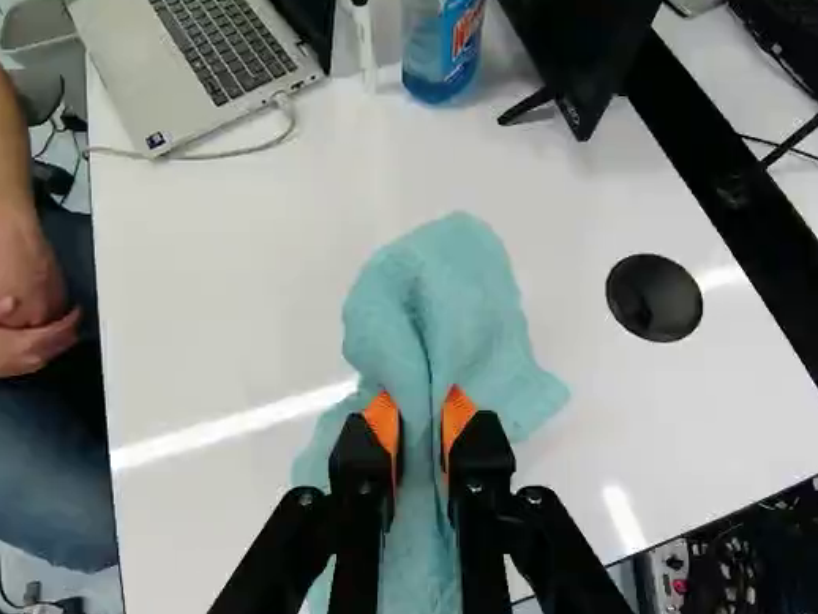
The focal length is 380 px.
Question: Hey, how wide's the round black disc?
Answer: I'd estimate 9.0cm.

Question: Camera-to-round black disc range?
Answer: About 35.1cm.

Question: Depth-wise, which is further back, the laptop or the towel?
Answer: The laptop, I'd say.

